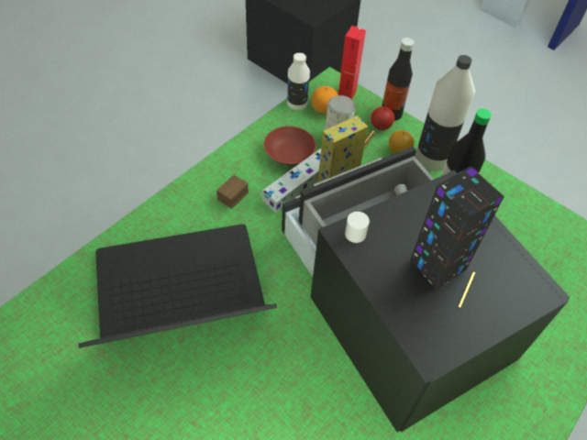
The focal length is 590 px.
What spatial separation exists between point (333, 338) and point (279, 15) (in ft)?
6.064

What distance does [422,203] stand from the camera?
1073 millimetres

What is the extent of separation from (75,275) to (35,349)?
0.169 m

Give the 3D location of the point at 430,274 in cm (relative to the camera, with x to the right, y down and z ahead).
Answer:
(22.7, 9.1, 95.9)

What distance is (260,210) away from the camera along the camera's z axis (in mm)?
1356

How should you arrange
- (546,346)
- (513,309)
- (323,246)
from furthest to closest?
(546,346)
(323,246)
(513,309)

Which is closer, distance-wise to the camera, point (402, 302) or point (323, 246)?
point (402, 302)

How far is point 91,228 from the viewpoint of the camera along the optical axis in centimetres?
232.6

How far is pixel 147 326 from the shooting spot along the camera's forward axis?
116.1cm

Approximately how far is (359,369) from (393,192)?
1.222 feet

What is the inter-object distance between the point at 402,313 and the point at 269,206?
0.518 m

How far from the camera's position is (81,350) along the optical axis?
114.1cm

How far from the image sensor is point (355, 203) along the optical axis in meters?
1.197

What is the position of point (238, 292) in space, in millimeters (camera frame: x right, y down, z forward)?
(-113, 150, 1211)

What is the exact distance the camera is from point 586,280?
4.175 feet

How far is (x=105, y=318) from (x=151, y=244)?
188mm

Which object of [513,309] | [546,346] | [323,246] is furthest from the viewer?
[546,346]

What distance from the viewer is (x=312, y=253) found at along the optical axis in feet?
3.879

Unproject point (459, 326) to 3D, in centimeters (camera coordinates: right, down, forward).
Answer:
(26.5, 17.1, 92.4)

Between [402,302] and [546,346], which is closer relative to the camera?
[402,302]

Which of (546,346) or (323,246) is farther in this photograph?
(546,346)

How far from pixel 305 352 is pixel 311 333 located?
0.141 feet

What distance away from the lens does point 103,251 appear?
1.261 m
